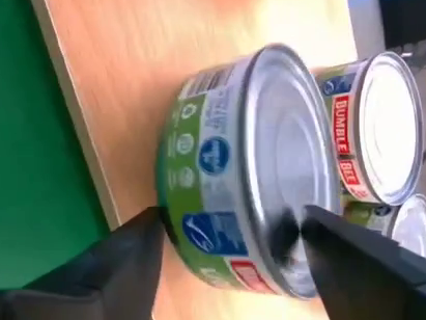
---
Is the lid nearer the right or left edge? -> right
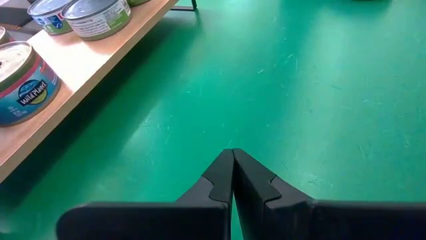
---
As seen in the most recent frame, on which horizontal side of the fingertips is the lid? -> left
